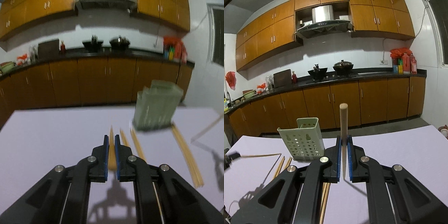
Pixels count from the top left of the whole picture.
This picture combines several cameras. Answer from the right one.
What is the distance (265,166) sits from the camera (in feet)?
1.039

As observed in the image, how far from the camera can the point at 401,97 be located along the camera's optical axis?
1.362 m

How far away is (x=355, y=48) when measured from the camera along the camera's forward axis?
5.318 feet

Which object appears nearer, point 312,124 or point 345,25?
point 312,124

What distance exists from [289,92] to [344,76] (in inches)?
32.30

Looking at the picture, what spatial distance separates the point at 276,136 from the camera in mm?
1684

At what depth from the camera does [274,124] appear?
64.08 inches

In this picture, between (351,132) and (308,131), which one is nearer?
(308,131)

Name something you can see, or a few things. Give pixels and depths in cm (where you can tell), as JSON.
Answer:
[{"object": "thin wooden chopstick", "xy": [260, 155], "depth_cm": 37.7}, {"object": "pale lilac bench", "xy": [396, 151], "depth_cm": 32.1}, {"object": "light wooden chopstick", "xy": [343, 124]}, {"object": "sage-green perforated plastic utensil holder", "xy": [303, 139], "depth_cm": 30.6}]

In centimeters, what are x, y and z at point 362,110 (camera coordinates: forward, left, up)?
(147.5, -38.1, 2.3)

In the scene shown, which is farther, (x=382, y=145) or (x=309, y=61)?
(x=309, y=61)

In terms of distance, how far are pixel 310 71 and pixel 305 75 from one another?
1.353 feet

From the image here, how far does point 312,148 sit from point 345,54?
1.775m

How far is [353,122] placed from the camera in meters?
1.561

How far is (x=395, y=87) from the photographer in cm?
131.5

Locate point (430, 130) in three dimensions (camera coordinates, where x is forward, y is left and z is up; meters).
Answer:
(0.359, -0.460, -0.092)

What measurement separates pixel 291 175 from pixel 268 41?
2086 mm

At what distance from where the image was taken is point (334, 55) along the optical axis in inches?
66.69
